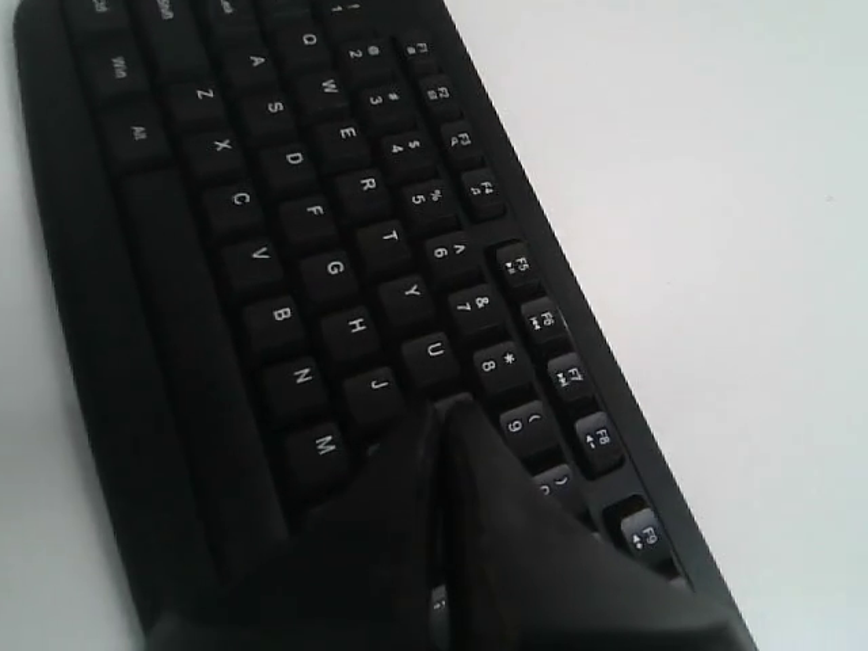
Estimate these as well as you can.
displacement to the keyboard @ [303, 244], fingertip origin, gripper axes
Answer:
About 3.9 cm left, 2.0 cm up and 8.9 cm forward.
